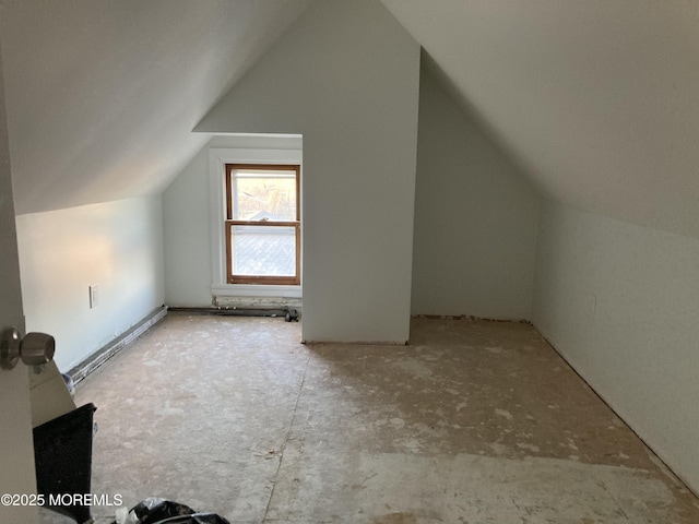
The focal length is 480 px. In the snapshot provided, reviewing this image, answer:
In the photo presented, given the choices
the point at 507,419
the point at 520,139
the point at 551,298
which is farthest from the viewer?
the point at 551,298

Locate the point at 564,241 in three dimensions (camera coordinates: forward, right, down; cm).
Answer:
(345, 153, -14)

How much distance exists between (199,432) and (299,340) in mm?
1351

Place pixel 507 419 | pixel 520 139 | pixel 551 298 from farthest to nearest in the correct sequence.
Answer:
pixel 551 298
pixel 520 139
pixel 507 419

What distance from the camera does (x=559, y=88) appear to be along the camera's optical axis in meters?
1.83

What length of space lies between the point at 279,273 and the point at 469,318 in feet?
5.61

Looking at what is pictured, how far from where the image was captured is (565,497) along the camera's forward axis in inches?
74.6

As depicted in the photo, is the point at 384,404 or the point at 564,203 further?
the point at 564,203

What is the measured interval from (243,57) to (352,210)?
1175 millimetres

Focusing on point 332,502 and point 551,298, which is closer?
point 332,502

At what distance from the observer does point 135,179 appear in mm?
3244

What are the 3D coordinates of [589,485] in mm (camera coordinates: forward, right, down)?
(1971, 976, 910)

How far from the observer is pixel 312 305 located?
347cm

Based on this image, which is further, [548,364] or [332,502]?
[548,364]

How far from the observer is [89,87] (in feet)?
5.86

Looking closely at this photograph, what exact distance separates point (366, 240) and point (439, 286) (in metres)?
1.13

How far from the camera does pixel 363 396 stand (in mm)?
2705

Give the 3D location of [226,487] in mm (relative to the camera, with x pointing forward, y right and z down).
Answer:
(1931, -490, 900)

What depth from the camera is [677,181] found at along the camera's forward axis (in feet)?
5.38

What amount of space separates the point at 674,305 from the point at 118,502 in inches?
95.8

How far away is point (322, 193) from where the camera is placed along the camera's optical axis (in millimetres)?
3326

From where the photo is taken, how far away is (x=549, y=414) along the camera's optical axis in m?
2.54

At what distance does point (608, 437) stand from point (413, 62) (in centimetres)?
246
